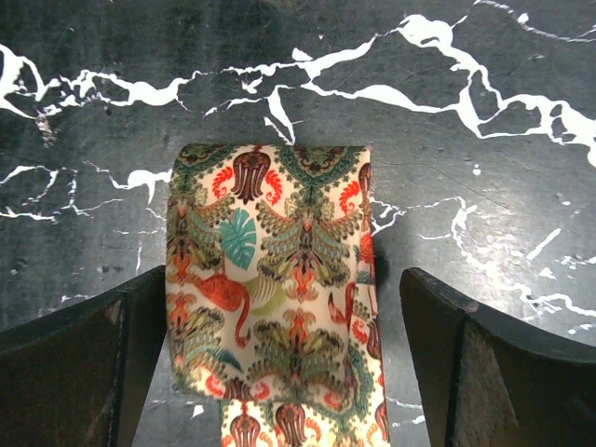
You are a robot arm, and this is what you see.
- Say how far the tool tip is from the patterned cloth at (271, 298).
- 0.031 m
